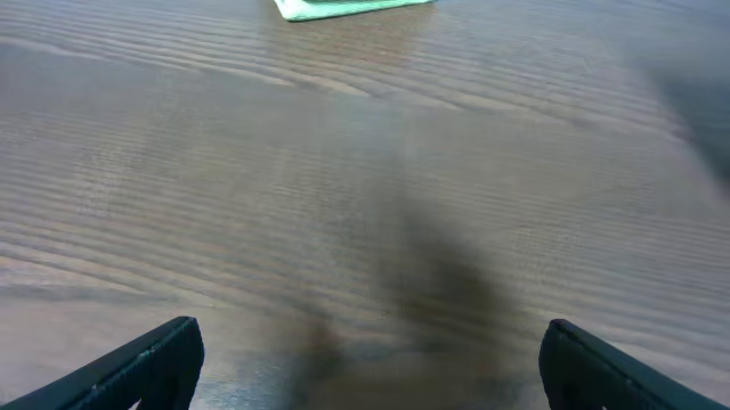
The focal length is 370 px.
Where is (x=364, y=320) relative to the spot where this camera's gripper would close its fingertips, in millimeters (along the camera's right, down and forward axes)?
(-1, 27, 102)

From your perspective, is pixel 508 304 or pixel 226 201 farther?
pixel 226 201

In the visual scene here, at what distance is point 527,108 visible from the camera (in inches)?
11.72

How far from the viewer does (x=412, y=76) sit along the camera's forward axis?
0.311 meters

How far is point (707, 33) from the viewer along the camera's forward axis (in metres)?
0.377

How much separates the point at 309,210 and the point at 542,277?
0.145 m

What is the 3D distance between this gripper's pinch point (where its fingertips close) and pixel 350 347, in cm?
10.2

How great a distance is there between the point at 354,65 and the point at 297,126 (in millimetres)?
86

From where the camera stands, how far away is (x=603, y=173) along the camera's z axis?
0.264 m

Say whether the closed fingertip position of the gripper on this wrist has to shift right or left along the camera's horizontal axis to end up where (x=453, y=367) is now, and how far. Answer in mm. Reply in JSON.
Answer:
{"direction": "right", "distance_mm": 44}

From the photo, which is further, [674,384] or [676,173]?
[676,173]

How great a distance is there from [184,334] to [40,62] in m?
0.337

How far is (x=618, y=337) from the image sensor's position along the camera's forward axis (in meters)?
0.199

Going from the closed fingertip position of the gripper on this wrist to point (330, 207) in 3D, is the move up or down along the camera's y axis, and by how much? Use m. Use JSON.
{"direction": "up", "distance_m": 0.032}

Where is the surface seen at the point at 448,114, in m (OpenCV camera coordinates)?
(0.063, -0.071, 0.289)

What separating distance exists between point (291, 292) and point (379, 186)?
0.089 m

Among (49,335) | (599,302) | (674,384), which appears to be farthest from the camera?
(599,302)

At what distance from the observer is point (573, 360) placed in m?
0.081

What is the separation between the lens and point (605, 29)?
37.3 centimetres

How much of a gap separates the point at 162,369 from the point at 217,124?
22.2 cm

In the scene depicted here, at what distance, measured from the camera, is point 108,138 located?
0.256 m

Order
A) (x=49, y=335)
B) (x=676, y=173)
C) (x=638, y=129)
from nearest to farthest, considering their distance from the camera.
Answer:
(x=49, y=335), (x=676, y=173), (x=638, y=129)

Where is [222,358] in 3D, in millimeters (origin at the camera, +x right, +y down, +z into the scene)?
(-72, 76, 183)

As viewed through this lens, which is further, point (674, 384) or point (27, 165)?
point (27, 165)

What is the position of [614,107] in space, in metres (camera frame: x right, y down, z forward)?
(0.205, -0.082, 0.306)

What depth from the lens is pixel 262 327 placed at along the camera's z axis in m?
0.192

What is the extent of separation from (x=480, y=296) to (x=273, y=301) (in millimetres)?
115
